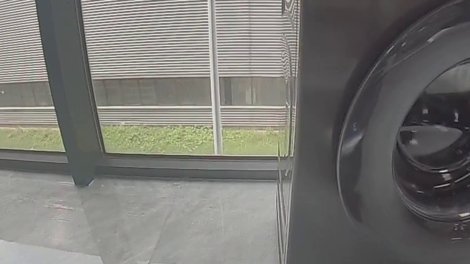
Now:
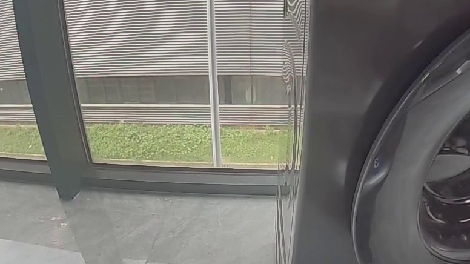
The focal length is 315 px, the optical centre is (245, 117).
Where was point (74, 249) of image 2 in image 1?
[87, 232]
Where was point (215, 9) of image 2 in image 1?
[216, 11]
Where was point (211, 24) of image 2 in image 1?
[212, 25]
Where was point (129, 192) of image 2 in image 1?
[141, 179]
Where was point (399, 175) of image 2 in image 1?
[376, 142]
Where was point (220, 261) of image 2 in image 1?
[226, 236]
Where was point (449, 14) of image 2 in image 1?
[408, 9]
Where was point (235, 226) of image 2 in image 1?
[239, 206]
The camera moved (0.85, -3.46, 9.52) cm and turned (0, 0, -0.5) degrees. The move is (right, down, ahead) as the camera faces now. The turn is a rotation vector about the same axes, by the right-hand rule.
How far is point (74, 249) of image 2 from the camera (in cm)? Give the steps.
Match in image 1: (87, 232)
Lens distortion: too large to triangulate
Depth by eye ≈ 81.0 cm
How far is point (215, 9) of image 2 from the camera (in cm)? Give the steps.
Match in image 1: (216, 11)
Lens distortion: small
Without the rotation = (216, 11) rotated by (0, 0, 0.5) degrees = (217, 11)
Disparity in x = 217 - 215 = 2 px, too small to triangulate
Depth by eye ≈ 90.0 cm
